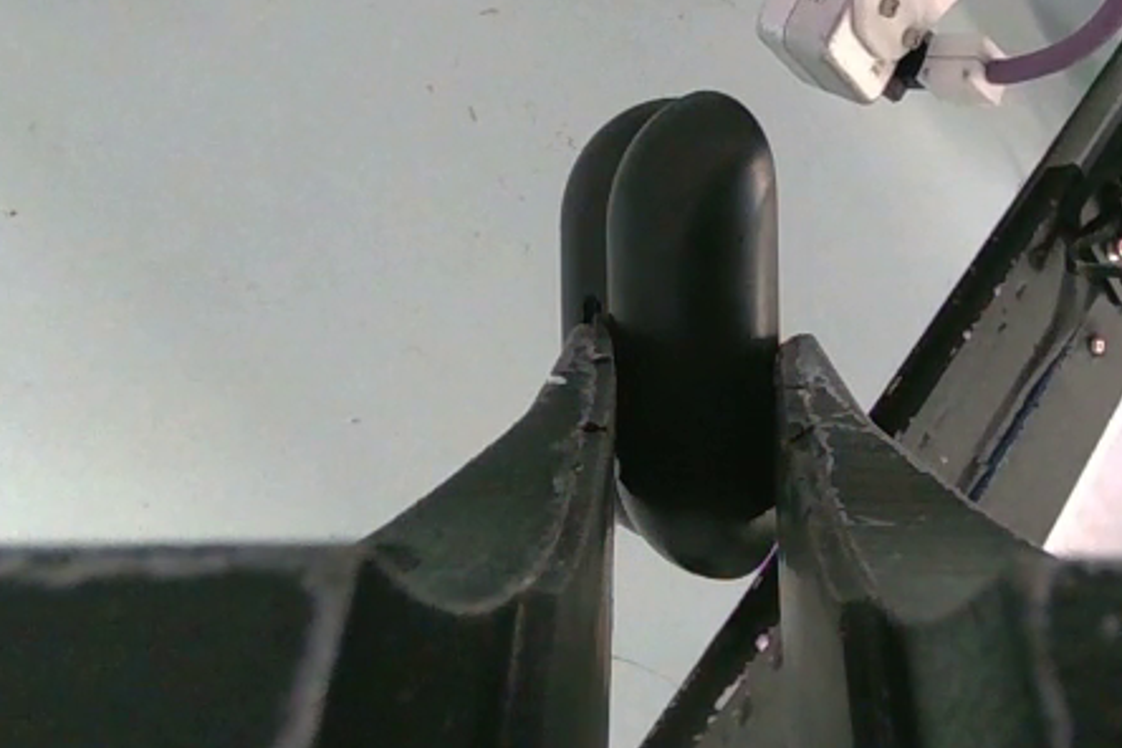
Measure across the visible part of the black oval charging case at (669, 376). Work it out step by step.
True size ≈ 6.0 cm
Edge pixels: (669, 99), (669, 562)
Size in the image = 562 − 99 = 463 px
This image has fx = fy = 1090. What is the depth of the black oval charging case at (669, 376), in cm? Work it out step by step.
Depth = focal length × true size / size in the image = 1090 × 6.0 / 463 = 14.1 cm
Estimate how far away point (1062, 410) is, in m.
0.575
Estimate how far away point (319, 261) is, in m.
0.347
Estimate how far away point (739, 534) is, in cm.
13.9
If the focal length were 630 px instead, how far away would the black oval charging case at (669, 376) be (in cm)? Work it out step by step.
Depth = focal length × true size / size in the image = 630 × 6.0 / 463 = 8.2 cm
